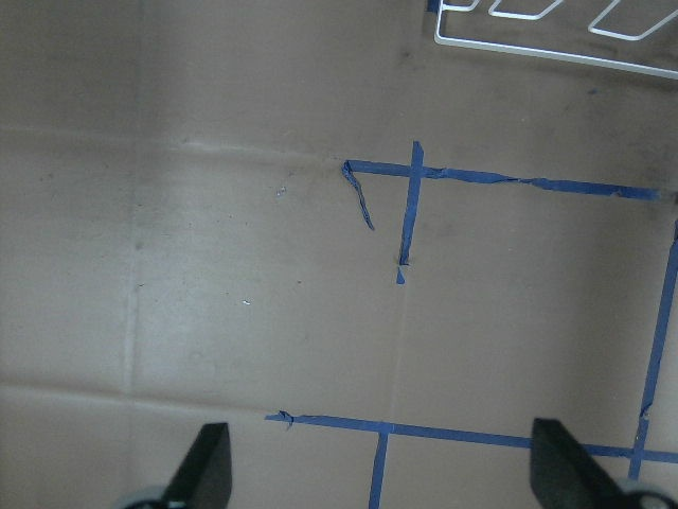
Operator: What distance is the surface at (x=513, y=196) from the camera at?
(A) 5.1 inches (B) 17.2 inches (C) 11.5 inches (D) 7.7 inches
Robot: (B) 17.2 inches
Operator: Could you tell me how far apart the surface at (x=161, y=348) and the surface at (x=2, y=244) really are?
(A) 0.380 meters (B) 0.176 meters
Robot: (B) 0.176 meters
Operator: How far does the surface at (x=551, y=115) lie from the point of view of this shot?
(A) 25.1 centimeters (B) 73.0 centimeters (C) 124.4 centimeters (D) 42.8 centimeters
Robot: (D) 42.8 centimeters
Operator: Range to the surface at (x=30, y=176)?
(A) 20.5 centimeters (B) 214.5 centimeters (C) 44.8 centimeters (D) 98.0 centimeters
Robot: (C) 44.8 centimeters
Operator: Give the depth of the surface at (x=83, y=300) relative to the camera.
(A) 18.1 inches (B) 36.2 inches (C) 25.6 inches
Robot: (A) 18.1 inches
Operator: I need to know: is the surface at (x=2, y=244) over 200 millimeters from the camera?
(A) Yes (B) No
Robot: (A) Yes
